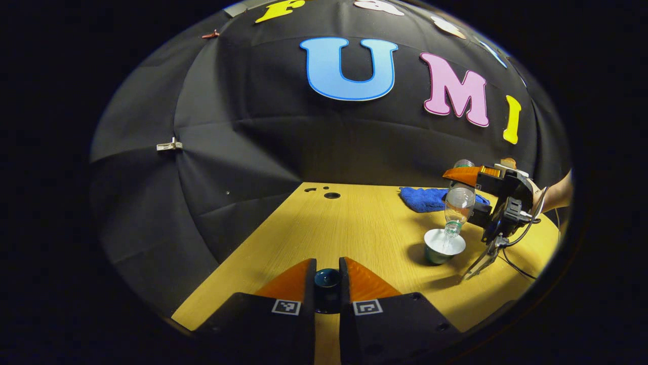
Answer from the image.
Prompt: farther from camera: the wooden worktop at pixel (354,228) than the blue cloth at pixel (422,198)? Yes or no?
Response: no

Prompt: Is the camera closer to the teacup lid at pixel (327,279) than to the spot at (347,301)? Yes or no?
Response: no

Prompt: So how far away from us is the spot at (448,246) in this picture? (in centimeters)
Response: 20.0 centimeters

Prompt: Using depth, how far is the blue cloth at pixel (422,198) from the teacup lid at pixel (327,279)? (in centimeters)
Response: 45.0 centimeters

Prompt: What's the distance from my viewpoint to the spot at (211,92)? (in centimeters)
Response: 42.0 centimeters

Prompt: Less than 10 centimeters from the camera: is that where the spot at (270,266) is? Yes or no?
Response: no

